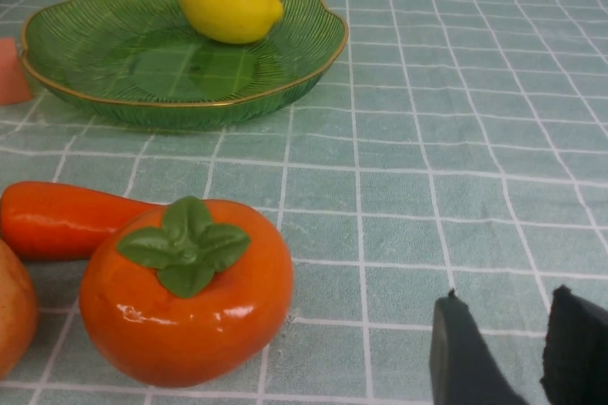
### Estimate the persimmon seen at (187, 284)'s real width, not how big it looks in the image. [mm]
88 mm

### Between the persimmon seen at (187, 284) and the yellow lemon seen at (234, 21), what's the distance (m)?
0.307 m

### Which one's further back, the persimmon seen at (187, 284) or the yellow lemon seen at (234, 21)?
the yellow lemon

